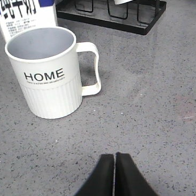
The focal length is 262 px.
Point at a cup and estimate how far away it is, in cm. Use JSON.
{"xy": [49, 73], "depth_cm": 30.0}
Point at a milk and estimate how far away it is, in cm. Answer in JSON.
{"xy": [20, 9], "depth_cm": 36.6}
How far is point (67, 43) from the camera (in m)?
0.340
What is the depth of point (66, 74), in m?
0.316
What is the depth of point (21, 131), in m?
0.343
